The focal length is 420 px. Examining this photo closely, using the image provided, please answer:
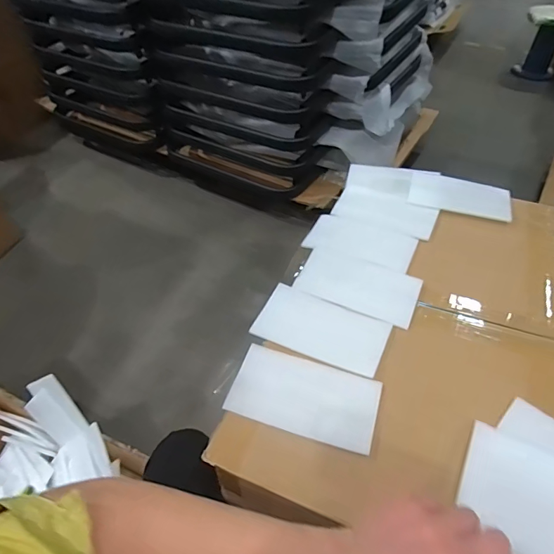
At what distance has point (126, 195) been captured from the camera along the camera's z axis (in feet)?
5.743

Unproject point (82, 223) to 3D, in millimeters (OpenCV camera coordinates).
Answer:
(-768, -210, 1651)

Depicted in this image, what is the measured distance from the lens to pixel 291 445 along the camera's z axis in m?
0.385

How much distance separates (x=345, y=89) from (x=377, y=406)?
109.1cm

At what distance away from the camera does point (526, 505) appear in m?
0.327

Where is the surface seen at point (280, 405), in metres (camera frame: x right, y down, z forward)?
(0.004, 0.126, 0.409)

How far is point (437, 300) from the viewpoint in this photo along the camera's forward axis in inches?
19.63

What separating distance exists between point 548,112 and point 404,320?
199.8cm

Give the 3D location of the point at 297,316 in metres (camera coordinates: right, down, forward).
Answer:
(0.023, 0.046, 0.490)

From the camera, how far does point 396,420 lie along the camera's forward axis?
39.5cm

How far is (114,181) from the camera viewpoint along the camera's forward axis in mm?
1738

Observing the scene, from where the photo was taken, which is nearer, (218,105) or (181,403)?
(181,403)

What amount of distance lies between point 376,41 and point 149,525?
126.7 centimetres

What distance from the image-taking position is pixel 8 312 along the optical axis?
4.631 feet

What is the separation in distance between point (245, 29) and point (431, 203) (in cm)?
103.7

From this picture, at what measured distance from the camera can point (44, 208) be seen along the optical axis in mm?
1611

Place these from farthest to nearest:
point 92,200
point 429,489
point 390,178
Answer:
1. point 92,200
2. point 390,178
3. point 429,489

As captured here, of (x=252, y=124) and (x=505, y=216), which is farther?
(x=252, y=124)

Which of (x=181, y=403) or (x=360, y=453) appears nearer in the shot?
(x=360, y=453)

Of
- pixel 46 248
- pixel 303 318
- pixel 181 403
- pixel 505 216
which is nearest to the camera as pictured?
pixel 303 318

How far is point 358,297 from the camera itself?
51.1 cm

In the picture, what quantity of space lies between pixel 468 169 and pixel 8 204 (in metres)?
1.972

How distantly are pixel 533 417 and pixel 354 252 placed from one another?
0.275 meters
